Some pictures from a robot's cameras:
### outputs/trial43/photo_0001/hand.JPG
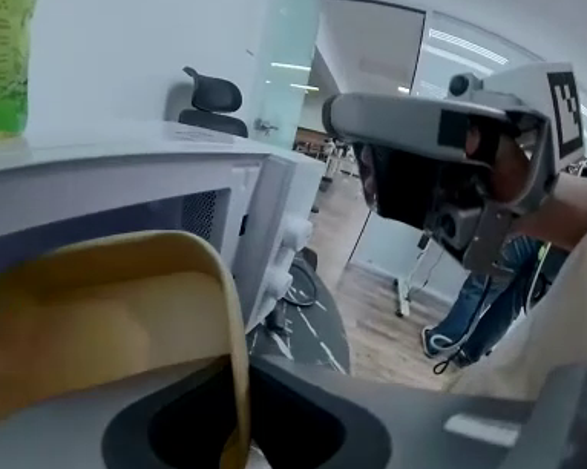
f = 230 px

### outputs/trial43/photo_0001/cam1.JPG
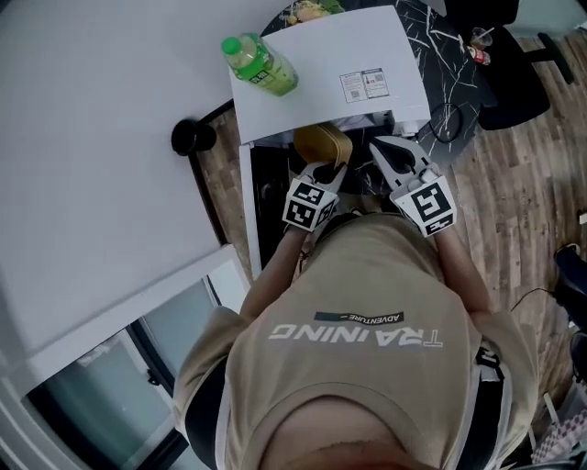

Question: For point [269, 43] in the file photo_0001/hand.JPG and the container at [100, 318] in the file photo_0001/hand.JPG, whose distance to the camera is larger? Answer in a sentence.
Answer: It would be point [269, 43] in the file photo_0001/hand.JPG.

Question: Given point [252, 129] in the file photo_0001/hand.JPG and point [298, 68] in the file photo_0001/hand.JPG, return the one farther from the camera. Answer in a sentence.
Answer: It's point [298, 68] in the file photo_0001/hand.JPG.

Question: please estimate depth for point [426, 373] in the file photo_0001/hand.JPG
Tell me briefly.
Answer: About 1.68 m.

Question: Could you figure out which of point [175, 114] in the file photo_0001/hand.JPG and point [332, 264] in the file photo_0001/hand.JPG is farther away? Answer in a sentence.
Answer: Point [332, 264] in the file photo_0001/hand.JPG lies farther out.

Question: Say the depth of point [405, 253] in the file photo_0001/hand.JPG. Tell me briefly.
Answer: 2.53 m, roughly.

